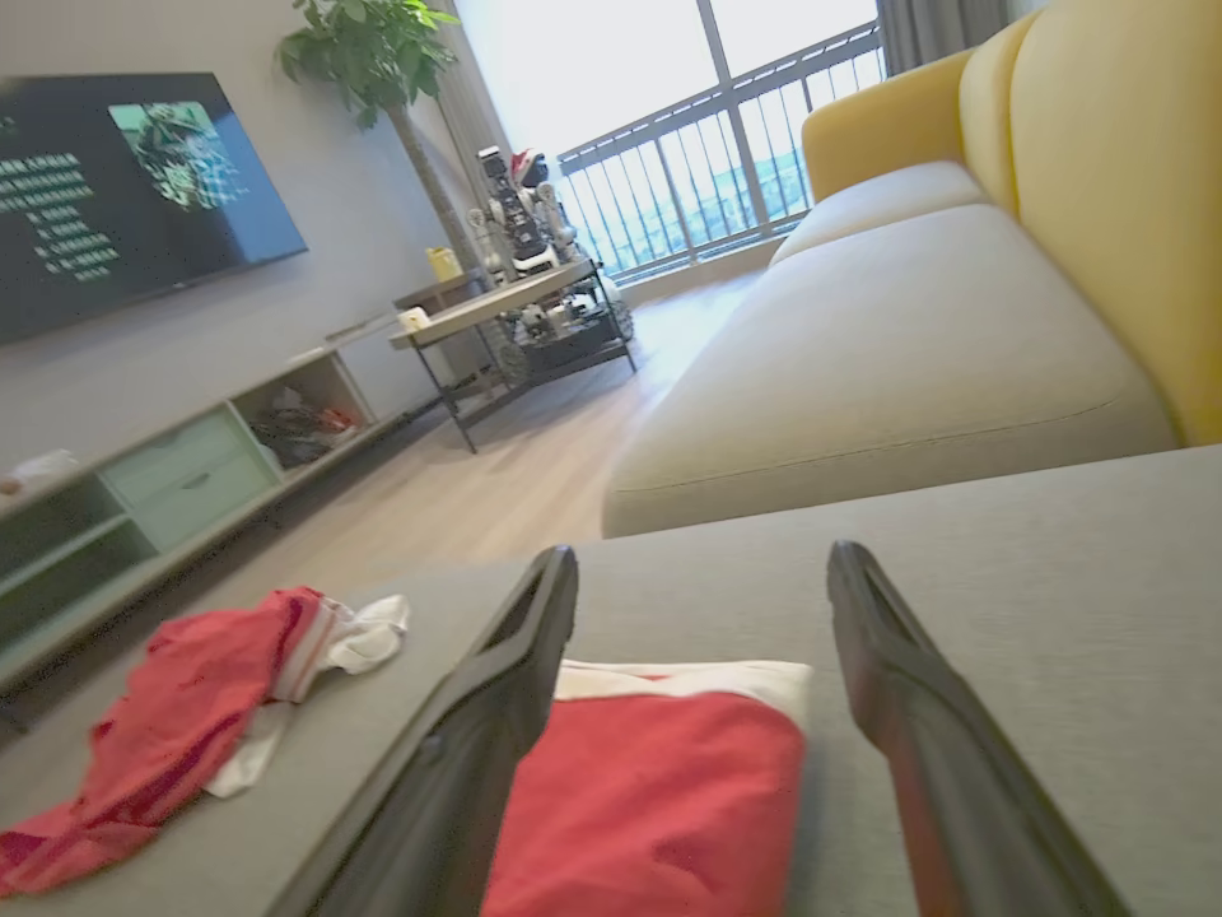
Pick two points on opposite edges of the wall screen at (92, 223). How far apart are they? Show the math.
Actual size ≈ 74.2 cm
Edge pixels: (46, 76), (119, 308)
Size in pixels = sqrt((119 - 46)^2 + (308 - 76)^2) = 243 px
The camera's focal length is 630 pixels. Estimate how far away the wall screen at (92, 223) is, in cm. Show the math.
Distance = focal length * actual size / size in pixels = 630 * 74.2 / 243 = 192.4 cm
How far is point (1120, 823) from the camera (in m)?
0.186
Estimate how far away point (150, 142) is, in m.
2.059
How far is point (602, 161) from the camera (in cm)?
342.4
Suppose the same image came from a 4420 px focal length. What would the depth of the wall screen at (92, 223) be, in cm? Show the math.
Distance = focal length * actual size / size in pixels = 4420 * 74.2 / 243 = 1349.6 cm
